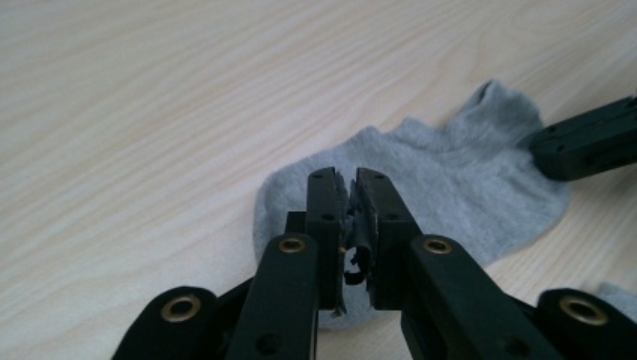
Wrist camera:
Estimate depth: the surface at [12, 134]. (Unit: cm) Answer in JSON.
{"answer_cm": 16.8}
If I drew a straight line from the surface at [508, 275] to the surface at [196, 146], how long would it be? (Unit: cm) Answer in JSON.
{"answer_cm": 15.6}
Check which of the surface at [510, 258] and the surface at [218, 24] is farther from the camera. Answer in JSON.
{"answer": "surface at [218, 24]"}
